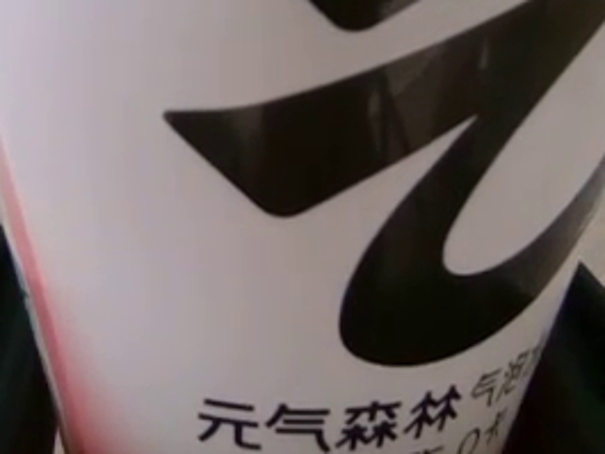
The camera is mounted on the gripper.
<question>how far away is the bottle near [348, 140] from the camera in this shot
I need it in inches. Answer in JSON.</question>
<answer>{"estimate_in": 2.1}</answer>
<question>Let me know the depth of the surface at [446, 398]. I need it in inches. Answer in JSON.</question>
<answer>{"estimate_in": 2.9}</answer>
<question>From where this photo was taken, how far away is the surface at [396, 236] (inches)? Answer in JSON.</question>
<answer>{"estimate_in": 2.3}</answer>
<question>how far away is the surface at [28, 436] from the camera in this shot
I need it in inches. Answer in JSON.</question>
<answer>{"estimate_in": 3.1}</answer>
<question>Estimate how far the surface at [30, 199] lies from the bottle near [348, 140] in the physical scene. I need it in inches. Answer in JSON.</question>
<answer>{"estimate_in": 1.1}</answer>
